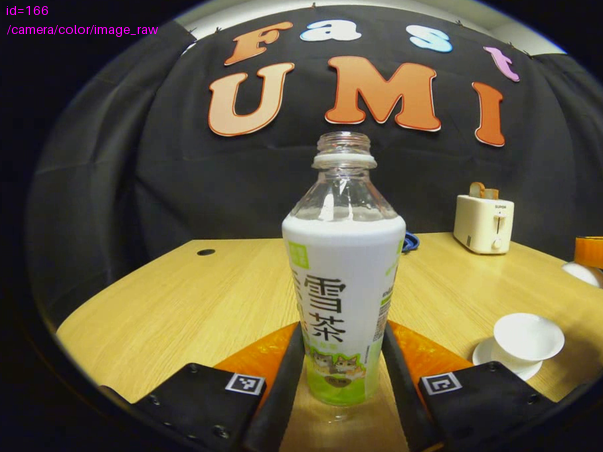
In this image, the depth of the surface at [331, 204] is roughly 86 mm.
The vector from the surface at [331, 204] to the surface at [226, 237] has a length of 666 mm.
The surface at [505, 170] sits 444 mm from the camera.
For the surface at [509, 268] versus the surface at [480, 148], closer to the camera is the surface at [509, 268].
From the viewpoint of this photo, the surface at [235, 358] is 89 mm away.
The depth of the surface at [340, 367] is 98 mm.
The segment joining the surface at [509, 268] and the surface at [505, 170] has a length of 446 mm.
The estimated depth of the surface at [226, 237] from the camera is 693 mm.
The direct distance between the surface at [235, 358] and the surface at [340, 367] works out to 61 mm.
